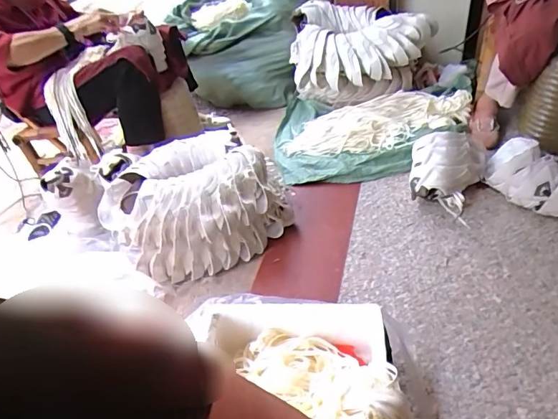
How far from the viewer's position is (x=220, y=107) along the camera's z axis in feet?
7.111

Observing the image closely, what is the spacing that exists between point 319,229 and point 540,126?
74.5 cm

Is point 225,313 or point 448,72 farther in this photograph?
point 448,72

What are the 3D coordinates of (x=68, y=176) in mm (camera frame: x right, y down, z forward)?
(-612, -97, 1350)

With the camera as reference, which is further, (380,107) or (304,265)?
(380,107)

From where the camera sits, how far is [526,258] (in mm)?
1057

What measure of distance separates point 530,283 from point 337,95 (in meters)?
0.922

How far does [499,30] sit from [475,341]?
0.889 m

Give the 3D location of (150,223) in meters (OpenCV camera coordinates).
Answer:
(-0.316, 0.035, 1.134)

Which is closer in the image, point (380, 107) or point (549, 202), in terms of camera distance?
point (549, 202)

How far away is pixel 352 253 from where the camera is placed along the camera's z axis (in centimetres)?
114.8

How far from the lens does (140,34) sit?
1571 millimetres

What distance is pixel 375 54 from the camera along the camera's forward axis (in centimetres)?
145.9

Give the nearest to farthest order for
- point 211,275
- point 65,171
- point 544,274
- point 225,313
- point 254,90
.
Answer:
point 225,313
point 544,274
point 211,275
point 65,171
point 254,90

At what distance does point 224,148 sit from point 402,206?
52.8 centimetres

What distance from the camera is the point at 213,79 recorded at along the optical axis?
2.118 metres

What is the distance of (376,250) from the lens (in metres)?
1.148

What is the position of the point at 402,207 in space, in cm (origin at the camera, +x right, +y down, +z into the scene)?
(34.9, -0.5, 125.2)

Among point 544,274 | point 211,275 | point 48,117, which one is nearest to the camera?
point 544,274

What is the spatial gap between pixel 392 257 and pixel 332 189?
1.085 ft

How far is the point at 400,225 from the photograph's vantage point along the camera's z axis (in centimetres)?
120.7

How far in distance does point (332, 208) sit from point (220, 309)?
0.526m

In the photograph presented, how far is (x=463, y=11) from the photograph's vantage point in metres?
1.731
